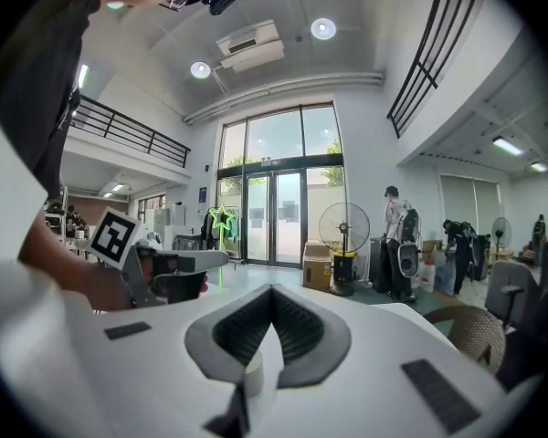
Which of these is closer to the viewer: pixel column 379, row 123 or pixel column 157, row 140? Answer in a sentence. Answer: It looks like pixel column 379, row 123 is nearer.
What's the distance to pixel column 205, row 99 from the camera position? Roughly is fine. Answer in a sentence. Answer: Pixel column 205, row 99 sits about 3.7 meters away.
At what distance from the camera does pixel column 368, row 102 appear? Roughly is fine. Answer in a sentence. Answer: It's 2.5 meters away.
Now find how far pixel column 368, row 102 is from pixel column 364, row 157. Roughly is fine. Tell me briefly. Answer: approx 1.7 meters
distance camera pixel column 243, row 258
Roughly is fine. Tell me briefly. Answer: 3.6 meters from the camera.
